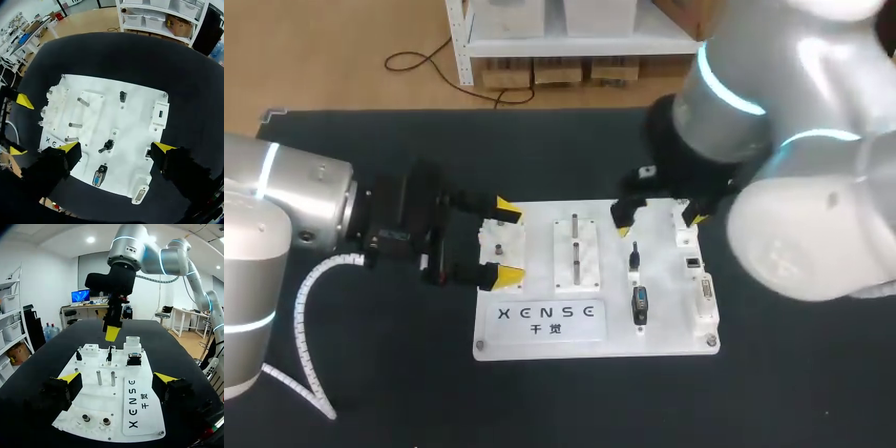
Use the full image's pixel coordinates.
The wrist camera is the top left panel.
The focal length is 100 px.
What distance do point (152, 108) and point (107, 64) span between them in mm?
165

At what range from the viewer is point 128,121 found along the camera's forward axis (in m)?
0.193

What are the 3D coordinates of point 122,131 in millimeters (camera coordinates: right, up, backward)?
(20, -38, -191)

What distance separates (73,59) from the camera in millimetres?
278

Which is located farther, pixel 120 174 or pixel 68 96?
pixel 68 96

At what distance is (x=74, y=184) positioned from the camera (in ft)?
0.613

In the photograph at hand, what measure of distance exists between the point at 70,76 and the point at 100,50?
118 millimetres

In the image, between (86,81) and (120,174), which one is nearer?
(120,174)

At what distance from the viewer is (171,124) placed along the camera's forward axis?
17.8 centimetres

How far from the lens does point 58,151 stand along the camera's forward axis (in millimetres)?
74

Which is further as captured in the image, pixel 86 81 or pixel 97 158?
pixel 86 81

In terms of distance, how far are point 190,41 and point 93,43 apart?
1424 millimetres

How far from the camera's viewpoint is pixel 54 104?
226 mm

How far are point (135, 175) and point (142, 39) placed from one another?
37.1 cm

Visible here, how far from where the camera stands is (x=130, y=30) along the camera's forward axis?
111.3 centimetres

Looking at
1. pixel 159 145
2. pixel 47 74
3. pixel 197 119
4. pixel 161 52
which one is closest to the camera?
pixel 159 145

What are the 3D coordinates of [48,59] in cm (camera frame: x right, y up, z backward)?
(-28.4, 22.3, -31.9)

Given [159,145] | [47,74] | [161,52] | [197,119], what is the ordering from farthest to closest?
[47,74] → [161,52] → [197,119] → [159,145]

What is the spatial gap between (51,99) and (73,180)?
0.684ft

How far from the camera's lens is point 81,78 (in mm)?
242

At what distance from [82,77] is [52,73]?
0.489ft

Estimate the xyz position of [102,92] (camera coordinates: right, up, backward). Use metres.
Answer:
(-0.022, 0.045, -0.220)

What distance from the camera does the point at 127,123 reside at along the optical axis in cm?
19.2
